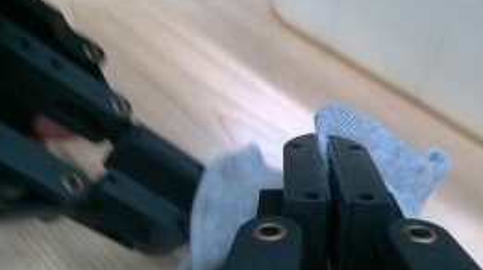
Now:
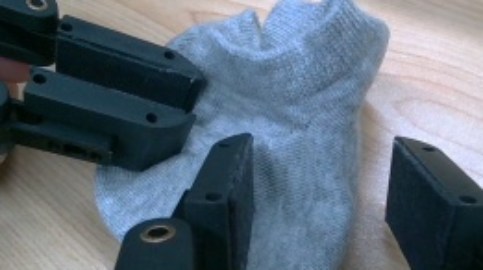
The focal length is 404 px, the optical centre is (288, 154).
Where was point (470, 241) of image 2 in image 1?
on the gripper
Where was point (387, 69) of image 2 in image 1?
hidden
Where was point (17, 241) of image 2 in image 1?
out of view
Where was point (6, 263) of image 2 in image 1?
out of view
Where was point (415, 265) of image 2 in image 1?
on the gripper
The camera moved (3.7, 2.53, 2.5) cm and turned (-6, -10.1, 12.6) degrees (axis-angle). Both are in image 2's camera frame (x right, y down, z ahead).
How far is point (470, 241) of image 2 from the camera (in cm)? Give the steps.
Match in image 1: it moves with the camera, so can't triangulate
Estimated depth ≈ 6.7 cm
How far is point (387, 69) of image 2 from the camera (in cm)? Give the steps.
Match in image 1: hidden, so can't triangulate
Estimated depth ≈ 14.0 cm
